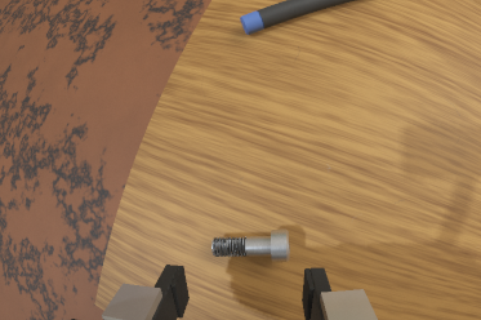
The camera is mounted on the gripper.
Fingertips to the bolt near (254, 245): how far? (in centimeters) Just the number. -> 2.7
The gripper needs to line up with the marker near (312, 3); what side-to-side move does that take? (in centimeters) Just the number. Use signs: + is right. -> +4.4
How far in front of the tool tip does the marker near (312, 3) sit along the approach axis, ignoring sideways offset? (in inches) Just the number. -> 3.5
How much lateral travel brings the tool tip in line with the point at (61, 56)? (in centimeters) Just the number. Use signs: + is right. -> -19.5
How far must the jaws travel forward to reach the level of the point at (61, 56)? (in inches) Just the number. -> 4.9
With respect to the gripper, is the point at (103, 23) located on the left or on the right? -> left
